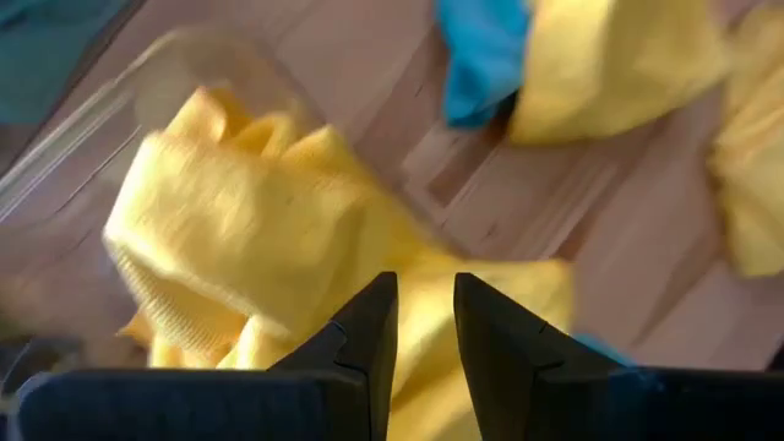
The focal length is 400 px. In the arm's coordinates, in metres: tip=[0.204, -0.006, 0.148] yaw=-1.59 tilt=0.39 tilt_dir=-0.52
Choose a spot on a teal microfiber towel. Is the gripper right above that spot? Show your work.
Teal microfiber towel: at (50, 28)
Going straight down, the gripper lands at: (385, 263)
Gap right in the picture ≈ -0.168 m
Gap up in the picture ≈ 0.121 m
Picture right, in the arm's axes = (cos(yaw), sin(yaw)) = (cos(-1.59), sin(-1.59)) = (-0.019, -1.000)
Picture up, in the arm's axes = (-sin(yaw), cos(yaw)) = (1.000, -0.019)
Move = gap right × picture right + gap up × picture up = -0.168 × (-0.019, -1.000) + 0.121 × (1.000, -0.019) = (0.124, 0.166) m
New position = tip + move = (0.204, -0.006) + (0.124, 0.166) = (0.328, 0.160) m
Distance to move = √(0.124² + 0.166²) = 0.207 m
Lined up (within 0.02 m)? 0.207 ≥ 0.02, so no
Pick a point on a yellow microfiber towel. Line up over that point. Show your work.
Yellow microfiber towel: at (625, 55)
Going straight down, the gripper lands at: (385, 263)
Gap right in the picture ≈ 0.164 m
Gap up in the picture ≈ 0.125 m
Picture right, in the arm's axes = (cos(yaw), sin(yaw)) = (cos(-1.59), sin(-1.59)) = (-0.019, -1.000)
Picture up, in the arm's axes = (-sin(yaw), cos(yaw)) = (1.000, -0.019)
Move = gap right × picture right + gap up × picture up = 0.164 × (-0.019, -1.000) + 0.125 × (1.000, -0.019) = (0.122, -0.166) m
New position = tip + move = (0.204, -0.006) + (0.122, -0.166) = (0.326, -0.172) m
Distance to move = √(0.122² + (-0.166)²) = 0.206 m
Lined up already (within 0.02 m)? 0.206 ≥ 0.02, so no
